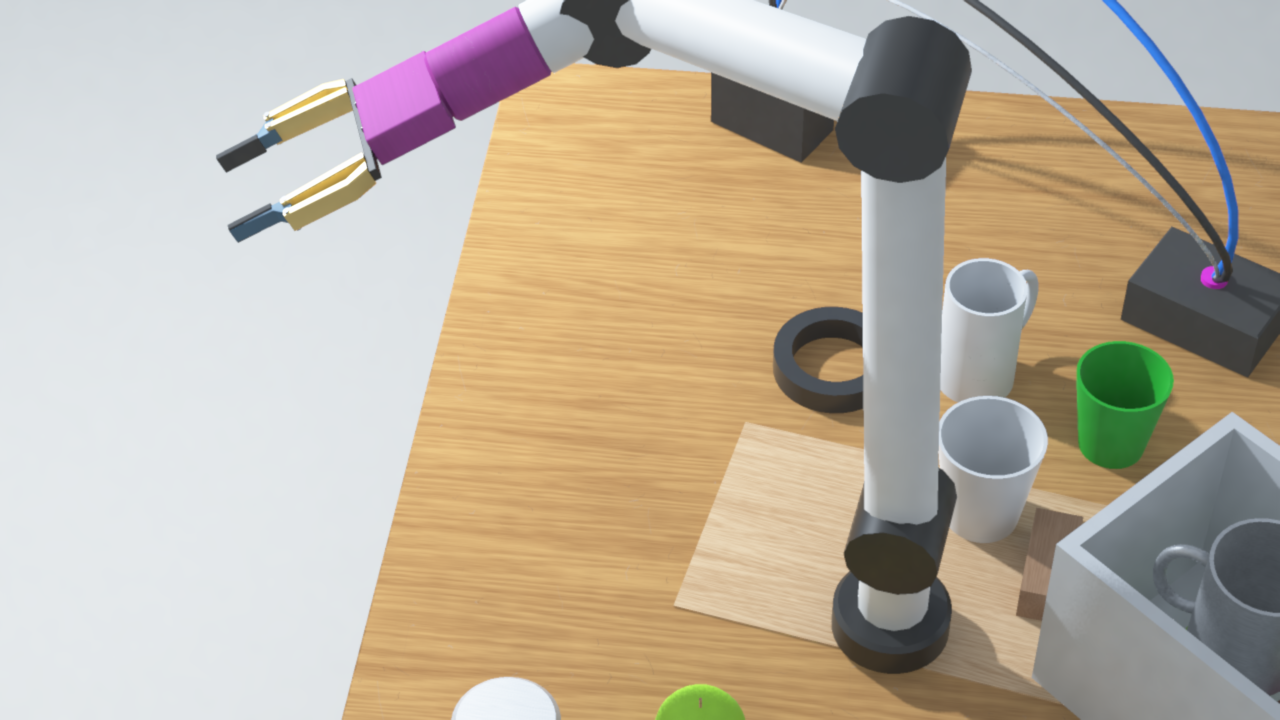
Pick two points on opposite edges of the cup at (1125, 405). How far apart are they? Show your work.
Physical size ≈ 10.8 cm
Edges: (1125, 341), (1125, 467)
Size in the image = 467 - 341 = 126 px
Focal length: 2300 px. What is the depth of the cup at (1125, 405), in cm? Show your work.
Distance = focal length * physical size / size in the image = 2300 * 10.8 / 126 = 197.1 cm
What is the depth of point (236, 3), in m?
3.855
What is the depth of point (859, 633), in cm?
182.0
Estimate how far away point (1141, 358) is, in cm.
196.3
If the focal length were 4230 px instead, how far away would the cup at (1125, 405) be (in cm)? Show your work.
Distance = focal length * physical size / size in the image = 4230 * 10.8 / 126 = 362.6 cm
